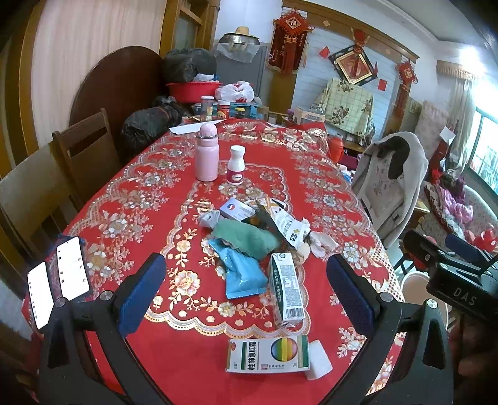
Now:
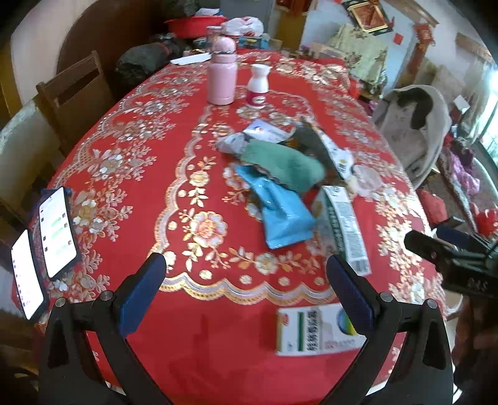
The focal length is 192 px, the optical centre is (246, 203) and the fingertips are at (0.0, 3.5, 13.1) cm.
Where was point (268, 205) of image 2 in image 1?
[230, 268]
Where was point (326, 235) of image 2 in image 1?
[272, 291]
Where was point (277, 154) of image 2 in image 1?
[238, 231]
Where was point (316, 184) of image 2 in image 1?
[272, 251]
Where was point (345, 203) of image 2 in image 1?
[289, 266]
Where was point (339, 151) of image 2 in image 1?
[295, 222]
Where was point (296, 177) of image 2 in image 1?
[252, 247]
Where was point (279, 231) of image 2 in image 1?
[235, 287]
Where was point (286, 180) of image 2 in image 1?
[245, 249]
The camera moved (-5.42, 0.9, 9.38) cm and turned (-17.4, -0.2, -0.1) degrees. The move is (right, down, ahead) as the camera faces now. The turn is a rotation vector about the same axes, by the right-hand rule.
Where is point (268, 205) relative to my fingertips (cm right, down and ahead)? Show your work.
Same point in image 1: (230, 268)
Lens distortion: small
With the camera's turn undone = (230, 268) rotated by (17.4, 0.2, 0.1) degrees = (231, 207)
Disparity in x = 231 - 268 = -37 px
Pixels from centre = 231 - 246 = -15 px
Depth = (focal length * move right - pixels from centre * move ahead) / disparity = (192 * (-5.42) - (-15) * 9.38) / (-37) = (-1040.64 - (-140.7)) / (-37) = -899.94 / (-37) = 24.3 cm
Right of the camera = (x - centre x) * depth / focal length = (268 - 246) * 24.3 / 192 = 2.8 cm
Down from the camera = (y - centre y) * depth / focal length = (205 - 203) * 24.3 / 192 = 0.3 cm
Offset = (right, down, depth) - fingertips = (2.8, 0.3, 24.3) - (0.0, 3.5, 13.1) = (2.8, -3.2, 11.2) cm
Between the fingers? no
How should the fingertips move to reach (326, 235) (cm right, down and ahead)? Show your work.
Same point in image 1: (272, 291)
Lens distortion: small
With the camera's turn undone = (272, 291) rotated by (17.4, 0.2, 0.1) degrees = (270, 227)
Disparity in x = 270 - 326 = -56 px
Pixels from centre = 270 - 246 = 24 px
Depth = (focal length * move right - pixels from centre * move ahead) / disparity = (192 * (-5.42) - 24 * 9.38) / (-56) = (-1040.64 - 225.12) / (-56) = -1265.76 / (-56) = 22.6 cm
Right of the camera ~ 10.1 cm
Down from the camera ~ 4.0 cm
Offset = (right, down, depth) - fingertips = (10.1, 4.0, 22.6) - (0.0, 3.5, 13.1) = (10.1, 0.5, 9.5) cm
Between the fingers? no
